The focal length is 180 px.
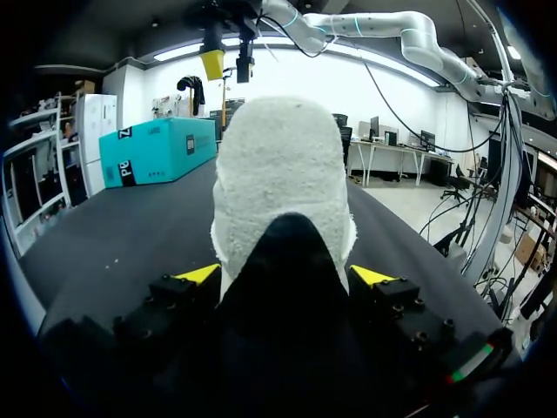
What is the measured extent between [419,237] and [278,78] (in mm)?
3309

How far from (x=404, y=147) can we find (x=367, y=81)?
1.47m

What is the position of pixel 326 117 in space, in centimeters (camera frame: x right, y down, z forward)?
(1.8, -3.6, 6.8)

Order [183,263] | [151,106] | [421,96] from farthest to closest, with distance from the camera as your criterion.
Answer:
[421,96], [151,106], [183,263]

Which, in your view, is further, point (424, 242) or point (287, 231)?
point (424, 242)

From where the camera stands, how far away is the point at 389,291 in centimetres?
6.2

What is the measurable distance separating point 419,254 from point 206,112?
320.9 centimetres

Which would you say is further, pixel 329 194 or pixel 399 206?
pixel 399 206

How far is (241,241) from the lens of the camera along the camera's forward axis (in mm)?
72

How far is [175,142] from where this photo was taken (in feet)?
1.22

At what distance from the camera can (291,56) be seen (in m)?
2.45

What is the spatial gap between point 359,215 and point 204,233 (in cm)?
19.5

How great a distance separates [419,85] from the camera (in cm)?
263.7

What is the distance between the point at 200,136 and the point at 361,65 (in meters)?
3.65

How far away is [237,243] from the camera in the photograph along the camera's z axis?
73mm

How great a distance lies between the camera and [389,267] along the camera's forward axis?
135mm

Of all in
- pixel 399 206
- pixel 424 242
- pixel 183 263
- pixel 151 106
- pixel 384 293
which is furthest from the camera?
pixel 151 106

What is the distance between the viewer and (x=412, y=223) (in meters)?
1.77

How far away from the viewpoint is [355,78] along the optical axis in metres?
2.67

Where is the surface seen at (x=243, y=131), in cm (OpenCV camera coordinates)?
(-1.5, -2.9, 6.6)

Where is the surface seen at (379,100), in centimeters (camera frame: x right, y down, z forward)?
(191.6, -207.4, 285.2)

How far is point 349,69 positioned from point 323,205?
3785 mm

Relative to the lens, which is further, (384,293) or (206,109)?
(206,109)
